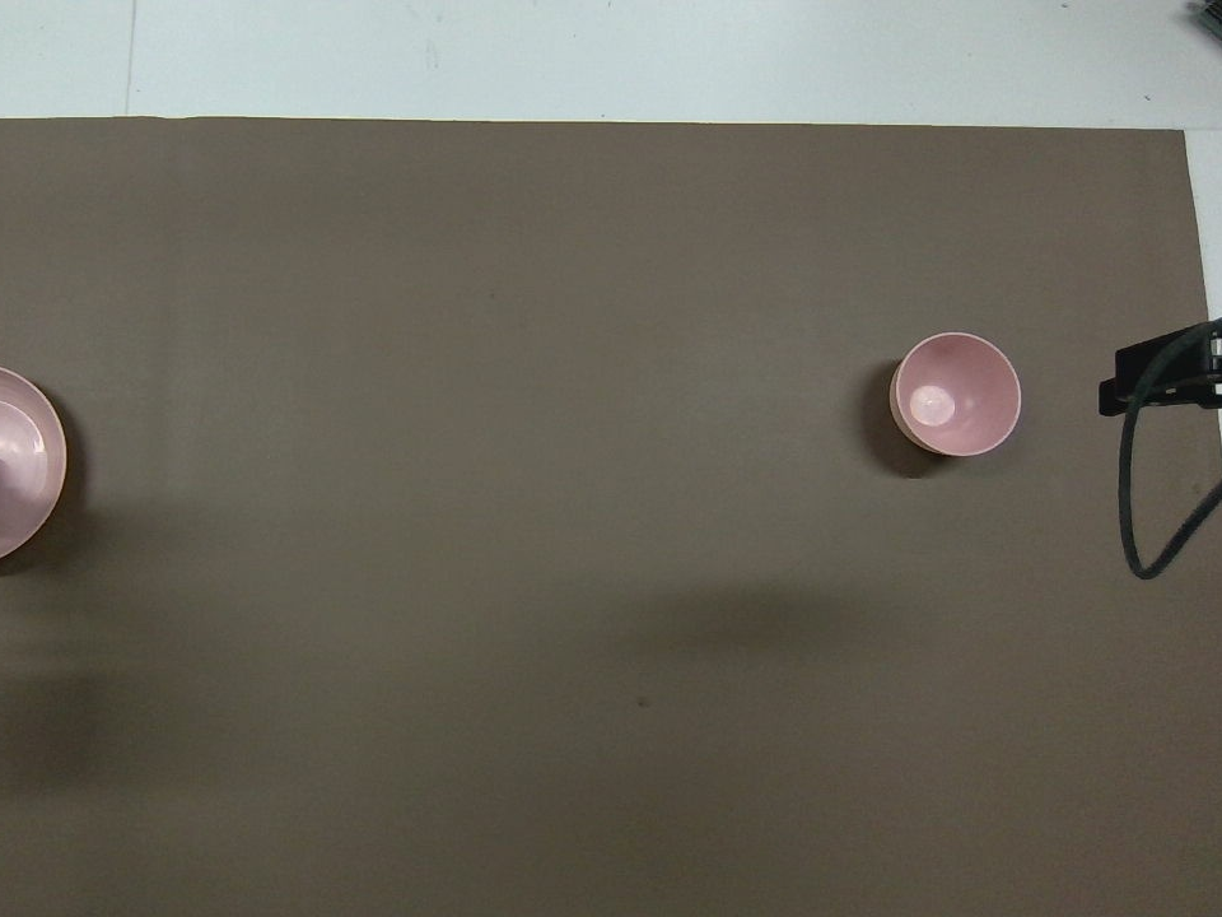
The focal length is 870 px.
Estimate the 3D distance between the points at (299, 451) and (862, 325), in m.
0.592
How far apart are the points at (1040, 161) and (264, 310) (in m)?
0.837
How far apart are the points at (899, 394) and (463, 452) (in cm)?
44.1
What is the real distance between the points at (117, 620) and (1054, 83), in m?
1.135
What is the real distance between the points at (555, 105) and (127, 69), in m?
0.462
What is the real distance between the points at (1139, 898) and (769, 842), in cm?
35.3
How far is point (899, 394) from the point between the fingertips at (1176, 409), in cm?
33.6
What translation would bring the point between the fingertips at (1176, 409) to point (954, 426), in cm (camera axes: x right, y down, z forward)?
4.5, -0.3, 34.7
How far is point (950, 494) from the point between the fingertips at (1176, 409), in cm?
35.3
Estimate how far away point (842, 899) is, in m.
0.828
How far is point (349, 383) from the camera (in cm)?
89.1
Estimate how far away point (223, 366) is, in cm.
89.1
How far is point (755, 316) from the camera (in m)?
0.903
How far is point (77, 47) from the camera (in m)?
0.940
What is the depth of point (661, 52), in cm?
94.9
